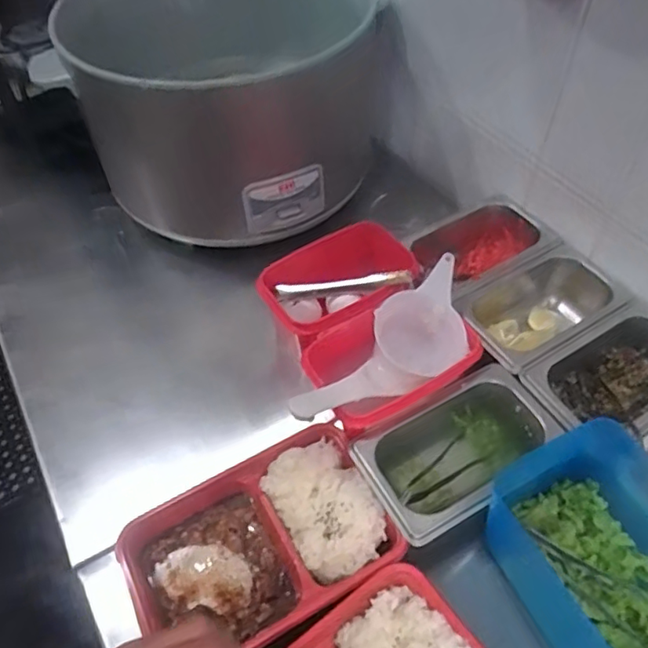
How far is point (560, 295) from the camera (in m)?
0.60
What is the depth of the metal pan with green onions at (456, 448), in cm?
52.5
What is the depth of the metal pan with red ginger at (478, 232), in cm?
67.6
